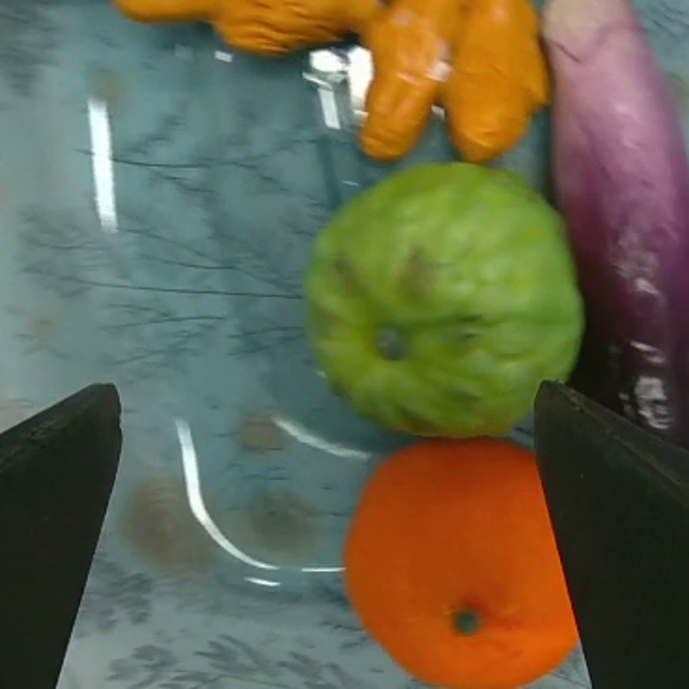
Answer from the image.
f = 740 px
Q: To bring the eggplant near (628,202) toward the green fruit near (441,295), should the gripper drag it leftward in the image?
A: yes
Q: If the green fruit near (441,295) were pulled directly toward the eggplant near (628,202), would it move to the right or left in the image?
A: right
